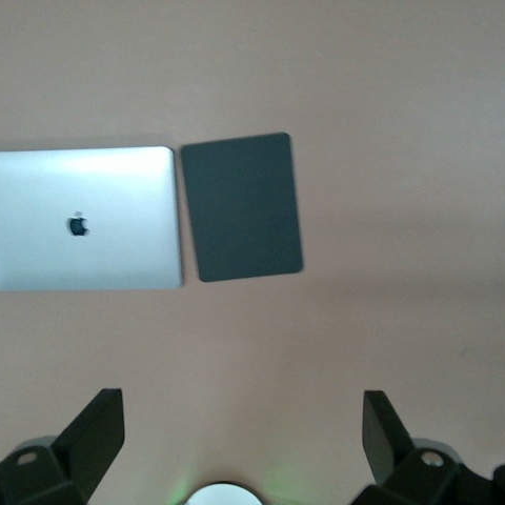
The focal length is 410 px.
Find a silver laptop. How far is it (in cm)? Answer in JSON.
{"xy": [81, 218], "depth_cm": 60.9}
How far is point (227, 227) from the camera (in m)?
0.614
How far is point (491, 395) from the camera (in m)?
0.666
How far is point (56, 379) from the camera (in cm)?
67.7
